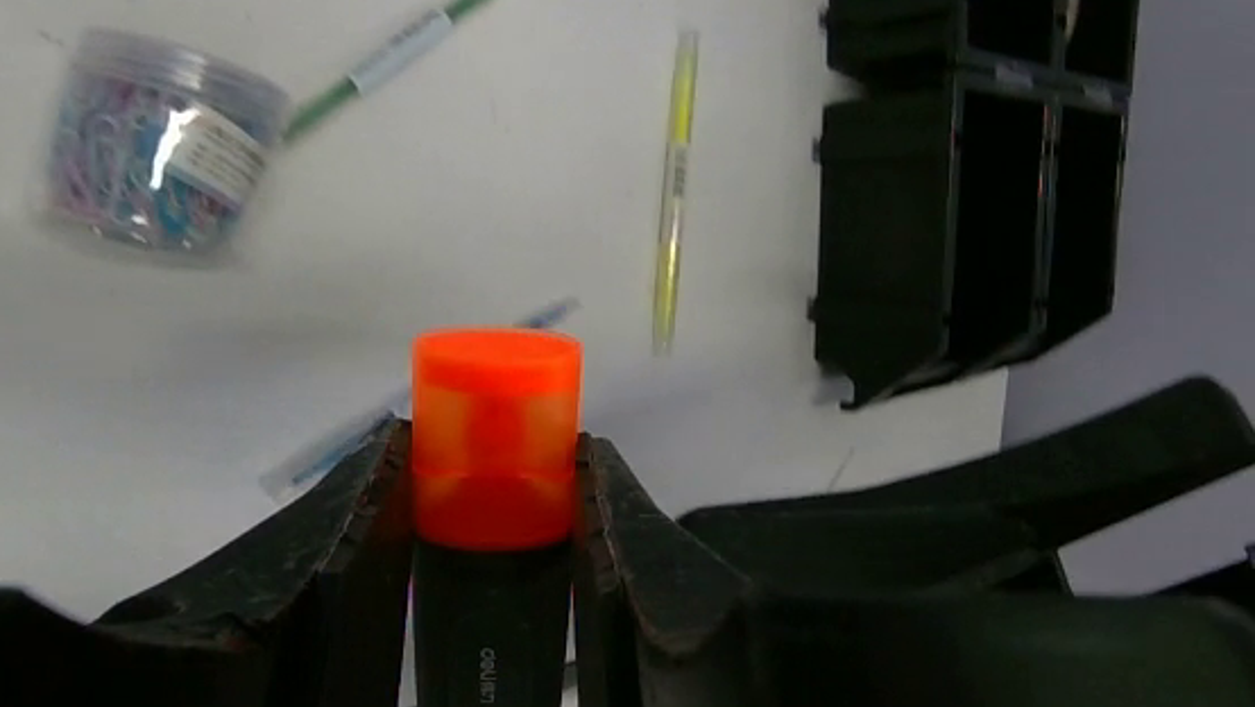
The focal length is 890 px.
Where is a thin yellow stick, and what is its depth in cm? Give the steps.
Position in the image: (673, 184)
Edge pixels: (660, 352), (687, 31)
Size in the image = sqrt((687 - 660)^2 + (352 - 31)^2) = 322 px
Physical size ≈ 15.3 cm
Distance = focal length * physical size / size in the image = 890 * 15.3 / 322 = 42.3 cm
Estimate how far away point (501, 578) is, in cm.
14.4
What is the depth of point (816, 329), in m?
0.51
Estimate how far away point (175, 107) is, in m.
0.23
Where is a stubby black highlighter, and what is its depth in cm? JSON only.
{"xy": [494, 694], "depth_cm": 15.5}
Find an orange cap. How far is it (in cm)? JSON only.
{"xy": [497, 433], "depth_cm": 13.7}
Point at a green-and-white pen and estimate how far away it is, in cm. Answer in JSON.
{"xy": [406, 37], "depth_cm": 32.6}
